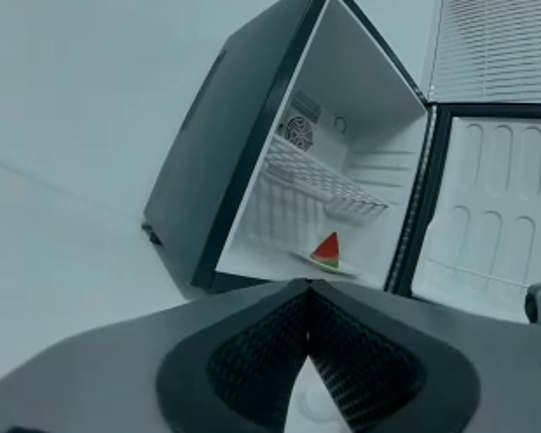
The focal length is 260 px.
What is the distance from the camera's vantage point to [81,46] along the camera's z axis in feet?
1.334

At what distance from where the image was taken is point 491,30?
0.479 metres

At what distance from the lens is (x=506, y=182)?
0.375 m

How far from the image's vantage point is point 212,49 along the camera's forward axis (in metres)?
0.540

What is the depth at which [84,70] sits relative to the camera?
42.7cm

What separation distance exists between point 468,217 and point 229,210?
1.420 ft

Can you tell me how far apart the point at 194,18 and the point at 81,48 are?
26.3 centimetres

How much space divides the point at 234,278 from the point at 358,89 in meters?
0.459

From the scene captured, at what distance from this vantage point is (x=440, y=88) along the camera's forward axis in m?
0.591

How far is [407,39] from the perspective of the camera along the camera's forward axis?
2.236 ft

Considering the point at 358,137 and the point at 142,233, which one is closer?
the point at 142,233

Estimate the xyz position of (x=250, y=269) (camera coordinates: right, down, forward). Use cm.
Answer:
(-2.5, 6.5, 33.1)

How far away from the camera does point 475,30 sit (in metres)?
0.516

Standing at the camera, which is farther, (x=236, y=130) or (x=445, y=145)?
(x=445, y=145)

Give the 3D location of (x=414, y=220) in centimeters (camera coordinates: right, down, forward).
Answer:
(29.0, 1.9, 49.5)

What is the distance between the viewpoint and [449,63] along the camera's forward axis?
1.889ft

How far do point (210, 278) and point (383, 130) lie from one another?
0.529m

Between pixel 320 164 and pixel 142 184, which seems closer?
pixel 320 164

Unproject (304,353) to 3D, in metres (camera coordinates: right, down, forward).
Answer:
(0.014, 0.061, 0.114)

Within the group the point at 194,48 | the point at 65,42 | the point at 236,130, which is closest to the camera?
the point at 236,130

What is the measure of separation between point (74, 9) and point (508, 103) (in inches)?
36.30

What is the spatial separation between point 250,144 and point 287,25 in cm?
19.0

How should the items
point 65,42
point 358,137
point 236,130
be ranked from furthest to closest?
point 358,137 > point 65,42 > point 236,130
